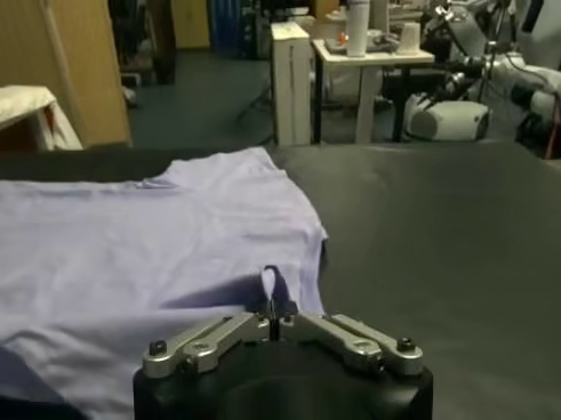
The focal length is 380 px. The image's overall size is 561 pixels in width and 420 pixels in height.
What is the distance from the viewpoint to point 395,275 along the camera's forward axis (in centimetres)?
35.6

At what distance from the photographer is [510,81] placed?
1413 mm

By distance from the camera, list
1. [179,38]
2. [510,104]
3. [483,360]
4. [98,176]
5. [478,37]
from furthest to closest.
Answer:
[179,38]
[510,104]
[478,37]
[98,176]
[483,360]

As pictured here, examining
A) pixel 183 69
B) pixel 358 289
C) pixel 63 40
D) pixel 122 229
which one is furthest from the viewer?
pixel 183 69

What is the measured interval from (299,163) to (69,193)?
329 mm

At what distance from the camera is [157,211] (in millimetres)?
436

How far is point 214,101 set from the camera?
3.953 m

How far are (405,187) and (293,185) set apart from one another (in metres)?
0.145

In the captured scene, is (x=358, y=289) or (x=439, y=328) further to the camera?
(x=358, y=289)

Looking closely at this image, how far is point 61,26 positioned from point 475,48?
96.47 inches

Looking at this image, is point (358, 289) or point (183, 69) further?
point (183, 69)

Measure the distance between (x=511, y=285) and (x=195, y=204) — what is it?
0.335 metres

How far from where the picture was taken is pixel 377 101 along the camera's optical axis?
11.254 feet

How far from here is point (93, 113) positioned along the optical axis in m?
2.534

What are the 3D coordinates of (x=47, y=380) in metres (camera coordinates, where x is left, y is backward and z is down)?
(0.157, -0.238, 0.115)

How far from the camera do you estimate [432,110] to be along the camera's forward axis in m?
2.631

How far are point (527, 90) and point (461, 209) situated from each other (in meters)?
1.602

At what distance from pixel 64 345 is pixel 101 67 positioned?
2549mm

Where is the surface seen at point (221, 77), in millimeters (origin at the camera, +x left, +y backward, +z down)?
(793, -4952, -1755)

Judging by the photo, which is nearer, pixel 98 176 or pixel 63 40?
pixel 98 176

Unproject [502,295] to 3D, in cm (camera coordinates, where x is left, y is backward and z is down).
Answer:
(-18.9, -33.3, 7.3)

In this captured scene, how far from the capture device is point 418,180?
51.8cm

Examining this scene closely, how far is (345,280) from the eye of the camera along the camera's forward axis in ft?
1.156
